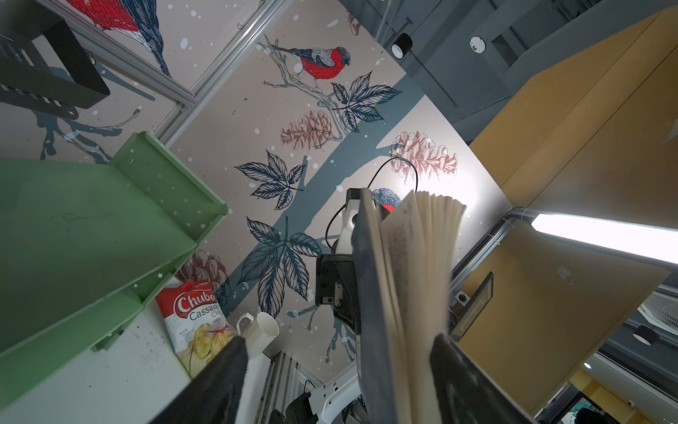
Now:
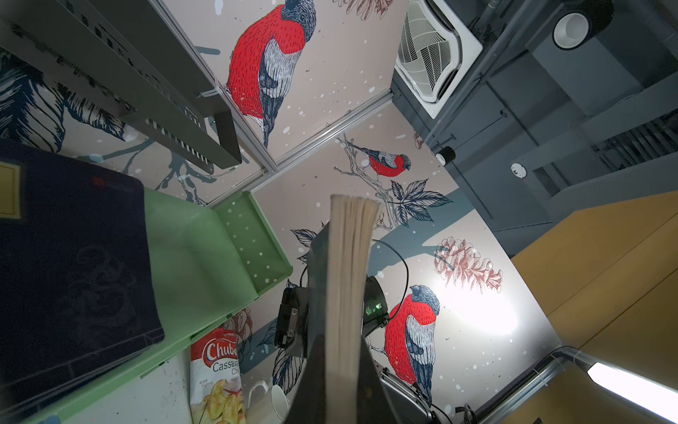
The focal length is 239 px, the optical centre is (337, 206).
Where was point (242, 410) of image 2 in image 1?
[232, 341]
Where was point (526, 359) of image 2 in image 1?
[482, 228]
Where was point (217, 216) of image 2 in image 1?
[117, 171]
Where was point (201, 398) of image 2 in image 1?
[185, 345]
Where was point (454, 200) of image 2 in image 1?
[402, 90]
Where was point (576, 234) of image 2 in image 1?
[530, 100]
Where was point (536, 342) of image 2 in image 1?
[491, 211]
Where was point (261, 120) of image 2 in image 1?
[138, 33]
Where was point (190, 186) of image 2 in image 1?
[90, 145]
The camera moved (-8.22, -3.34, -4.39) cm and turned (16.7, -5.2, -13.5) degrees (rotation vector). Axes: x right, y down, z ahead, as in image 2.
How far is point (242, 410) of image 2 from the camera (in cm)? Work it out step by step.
Match in image 1: (232, 341)
Lens distortion: small, but non-square pixels can throw off triangulation
Depth by eye ≈ 61.0 cm
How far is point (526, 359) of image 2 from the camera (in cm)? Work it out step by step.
Match in image 1: (482, 228)
Lens distortion: small, but non-square pixels can throw off triangulation
Depth by eye ≈ 77.9 cm
